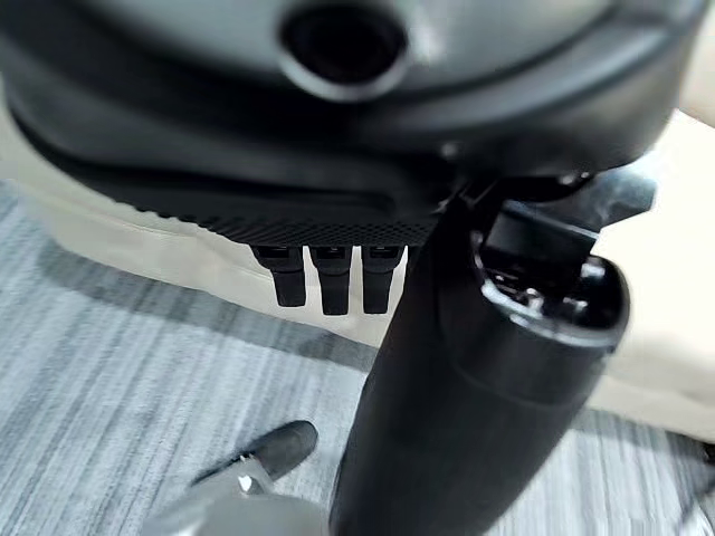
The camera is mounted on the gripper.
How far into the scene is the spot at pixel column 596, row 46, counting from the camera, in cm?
About 4.4 centimetres.
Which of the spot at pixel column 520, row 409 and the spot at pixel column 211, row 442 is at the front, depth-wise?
The spot at pixel column 520, row 409.
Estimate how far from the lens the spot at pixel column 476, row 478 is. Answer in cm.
About 7.4 centimetres.
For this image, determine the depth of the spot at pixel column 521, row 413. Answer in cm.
About 6.4 centimetres.
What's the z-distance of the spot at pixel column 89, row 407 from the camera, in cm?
About 52.7 centimetres.
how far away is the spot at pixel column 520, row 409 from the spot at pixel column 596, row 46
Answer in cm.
About 5.8 centimetres.
